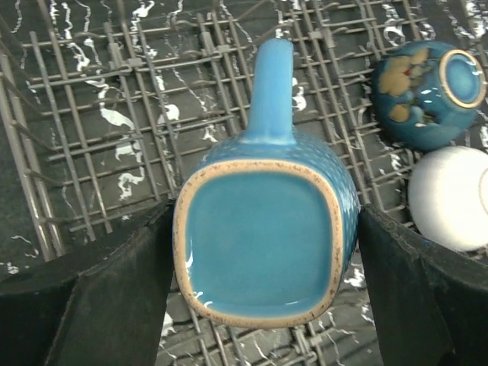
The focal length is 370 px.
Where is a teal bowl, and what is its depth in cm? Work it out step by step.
Pixel: (428, 93)
Endpoints: (375, 68), (475, 118)
Size in pixels = √((475 − 375)² + (118 − 68)²) = 112 px
Physical size ≈ 11.4 cm
Depth = focal length × physical size / size in pixels = 370 × 11.4 / 112 = 37.7 cm
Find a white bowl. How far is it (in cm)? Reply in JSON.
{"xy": [463, 197], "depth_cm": 35.4}
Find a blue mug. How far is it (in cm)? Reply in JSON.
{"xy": [265, 239], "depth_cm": 10.5}
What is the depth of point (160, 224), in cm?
12.0
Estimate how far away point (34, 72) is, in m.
0.300
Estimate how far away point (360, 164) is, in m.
0.390
